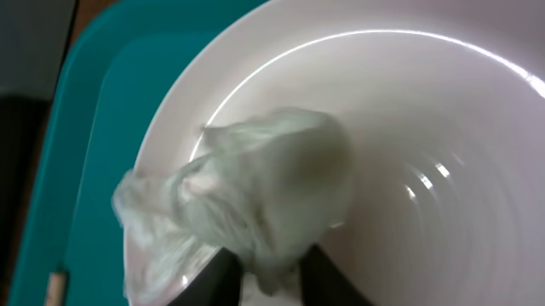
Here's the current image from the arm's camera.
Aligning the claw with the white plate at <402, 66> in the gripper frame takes 4.9 cm to the right and 5.7 cm up.
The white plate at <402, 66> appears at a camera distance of 10.2 cm.
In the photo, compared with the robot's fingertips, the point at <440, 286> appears lower.
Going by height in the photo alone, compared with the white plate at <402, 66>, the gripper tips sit lower.
